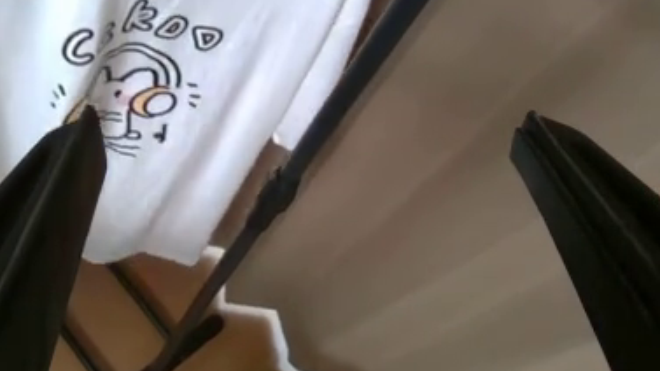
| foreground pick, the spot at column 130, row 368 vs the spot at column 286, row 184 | the spot at column 286, row 184 |
